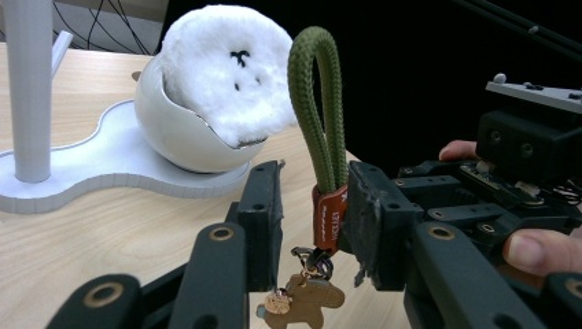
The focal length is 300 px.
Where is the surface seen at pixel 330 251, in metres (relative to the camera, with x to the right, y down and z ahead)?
(0.018, 0.038, 0.130)

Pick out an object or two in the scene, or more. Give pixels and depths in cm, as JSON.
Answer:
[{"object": "small gingerbread charm", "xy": [306, 302], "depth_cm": 12.7}]

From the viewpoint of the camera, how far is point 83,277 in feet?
0.639

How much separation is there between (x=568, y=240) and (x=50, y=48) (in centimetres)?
29.4

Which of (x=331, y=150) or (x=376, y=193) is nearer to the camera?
(x=376, y=193)

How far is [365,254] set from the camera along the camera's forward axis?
85 millimetres

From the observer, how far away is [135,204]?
0.846 ft

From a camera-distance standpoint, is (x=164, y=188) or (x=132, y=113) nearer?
(x=164, y=188)

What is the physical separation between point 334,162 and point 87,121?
0.303 m

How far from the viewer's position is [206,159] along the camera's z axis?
269mm

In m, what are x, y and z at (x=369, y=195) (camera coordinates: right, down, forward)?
(0.023, 0.009, 0.085)

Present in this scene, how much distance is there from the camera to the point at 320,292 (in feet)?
0.417

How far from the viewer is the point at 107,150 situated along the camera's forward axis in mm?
275

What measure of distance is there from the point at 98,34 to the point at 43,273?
183.7cm

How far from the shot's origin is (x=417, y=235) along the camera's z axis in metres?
0.069

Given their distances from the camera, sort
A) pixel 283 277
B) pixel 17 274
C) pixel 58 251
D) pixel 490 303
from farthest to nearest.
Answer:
pixel 283 277 → pixel 58 251 → pixel 17 274 → pixel 490 303

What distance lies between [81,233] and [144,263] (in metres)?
0.051

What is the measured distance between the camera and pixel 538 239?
0.438 feet
